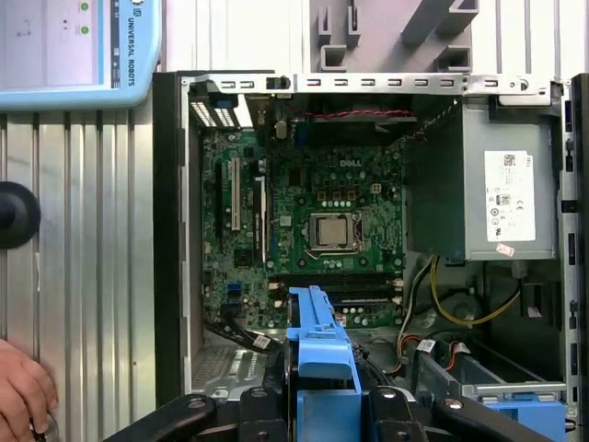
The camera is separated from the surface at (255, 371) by 36.0 cm.
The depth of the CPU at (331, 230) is 44.2 cm.
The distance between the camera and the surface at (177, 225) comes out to 28.8 cm.
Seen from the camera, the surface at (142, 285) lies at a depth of 45.8 cm.
